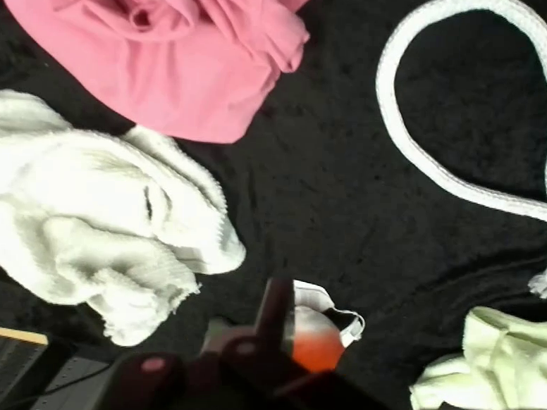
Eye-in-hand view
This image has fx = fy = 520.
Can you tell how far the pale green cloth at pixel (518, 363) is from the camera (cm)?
42 cm
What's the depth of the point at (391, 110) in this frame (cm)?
39 cm
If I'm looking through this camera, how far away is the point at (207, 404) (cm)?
11 cm
